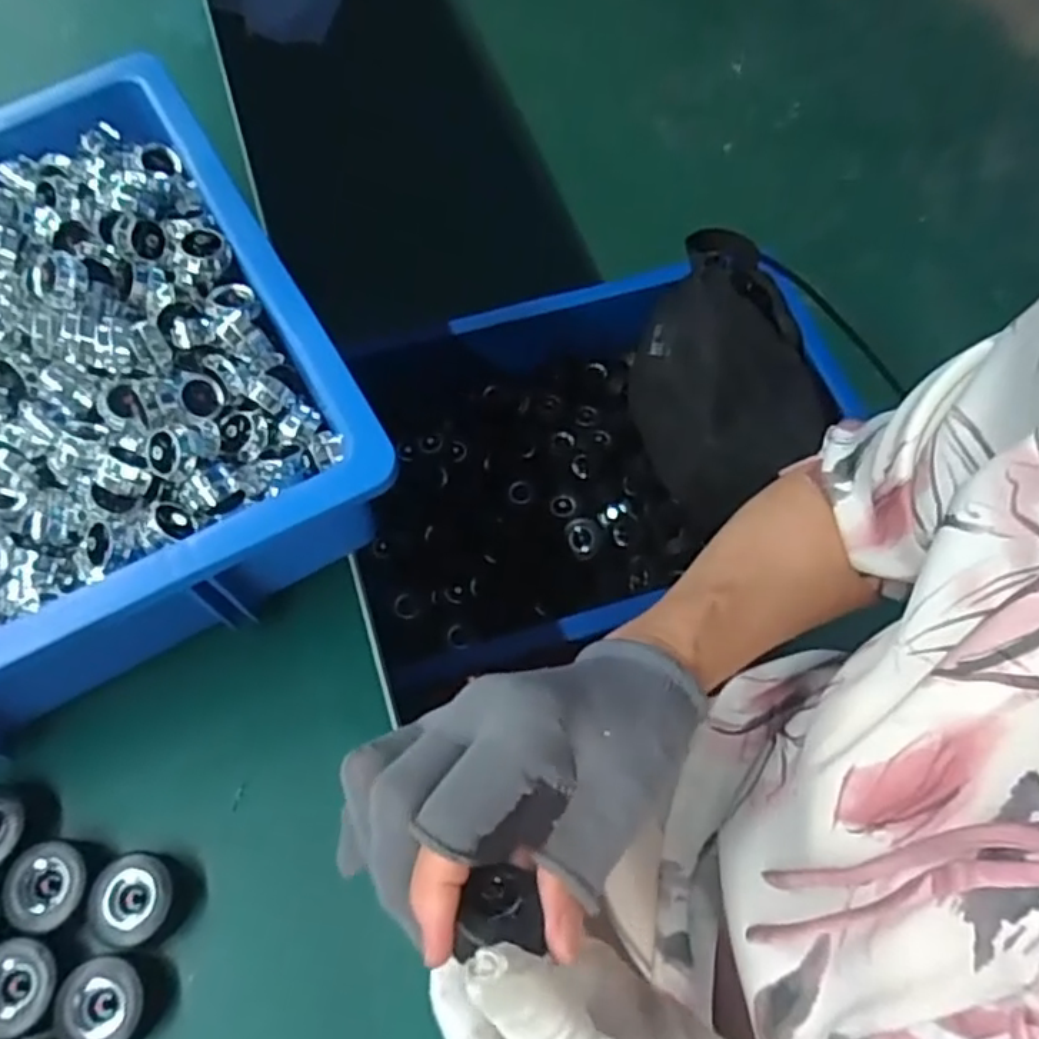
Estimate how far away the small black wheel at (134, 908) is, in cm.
35.5
